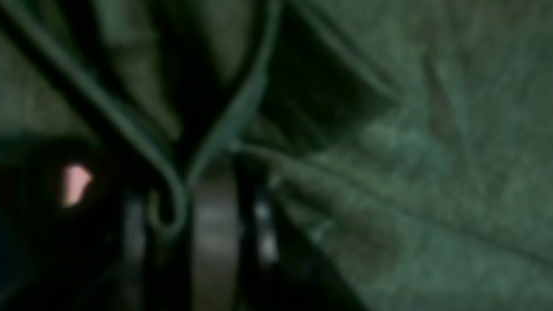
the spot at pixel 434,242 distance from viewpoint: 13.0 centimetres
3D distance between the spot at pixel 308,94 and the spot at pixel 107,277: 6.0 centimetres
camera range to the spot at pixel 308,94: 12.0 centimetres
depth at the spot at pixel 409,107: 12.9 centimetres
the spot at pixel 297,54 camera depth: 11.8 centimetres
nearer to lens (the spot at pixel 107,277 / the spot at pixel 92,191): The spot at pixel 107,277
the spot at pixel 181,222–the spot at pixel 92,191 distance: 2.1 centimetres
